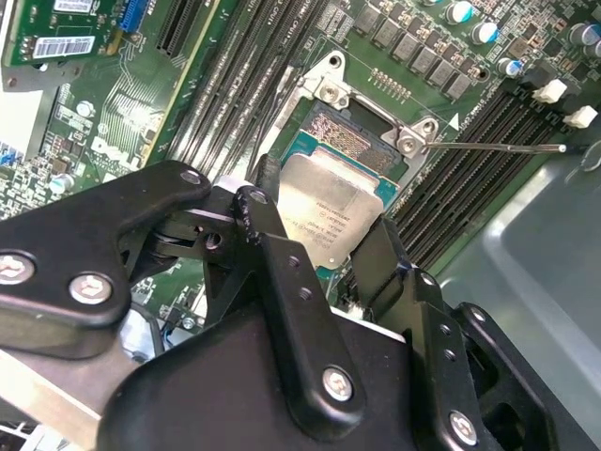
how far away is pixel (524, 387) from the camera in this shot
Options: 3.6 inches | 1.3 inches | 2.2 inches | 0.8 inches
3.6 inches
Find the distance between pixel (493, 122) and the camera.
Options: 7.3 inches | 15.9 inches
7.3 inches
Given pixel (140, 108) and pixel (82, 215), return the one closer to the camera.
Options: pixel (82, 215) | pixel (140, 108)
pixel (82, 215)
From where this photo was taken, how far away is pixel (375, 157)?
Options: 23.9 inches | 13.4 inches | 4.2 inches | 7.5 inches
7.5 inches
Report the depth value at pixel (216, 318).
Options: 3.8 inches | 7.4 inches
3.8 inches
